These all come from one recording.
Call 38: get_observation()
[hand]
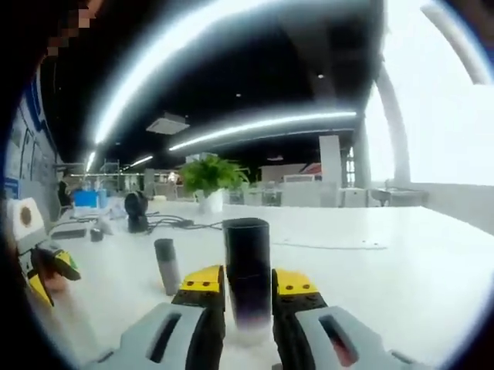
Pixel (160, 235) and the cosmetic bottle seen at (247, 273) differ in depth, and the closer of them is the cosmetic bottle seen at (247, 273).
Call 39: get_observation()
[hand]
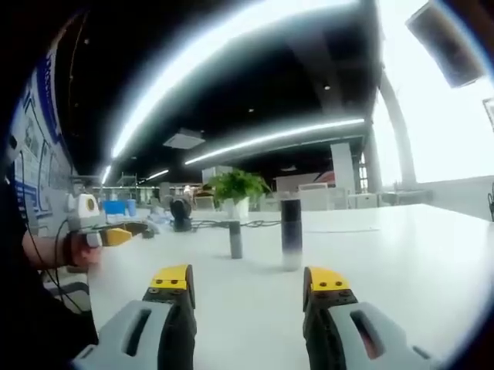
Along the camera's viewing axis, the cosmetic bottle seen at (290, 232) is 25.9 centimeters out.
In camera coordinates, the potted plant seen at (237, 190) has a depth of 97.9 centimeters.
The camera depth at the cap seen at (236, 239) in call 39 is 33.4 centimeters.
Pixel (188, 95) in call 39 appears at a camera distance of 246.2 centimeters.
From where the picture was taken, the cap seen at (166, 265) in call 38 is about 17.2 centimeters away.
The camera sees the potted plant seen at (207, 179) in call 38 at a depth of 79.7 centimeters.
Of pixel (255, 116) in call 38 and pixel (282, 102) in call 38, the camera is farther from pixel (255, 116) in call 38.
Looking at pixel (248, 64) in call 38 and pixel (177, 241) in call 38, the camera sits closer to pixel (177, 241) in call 38.
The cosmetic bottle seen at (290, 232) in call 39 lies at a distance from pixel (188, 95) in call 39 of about 312.8 centimeters.
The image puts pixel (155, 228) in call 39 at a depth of 57.6 centimeters.
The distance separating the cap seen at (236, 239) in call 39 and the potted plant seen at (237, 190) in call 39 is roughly 65.6 centimeters.
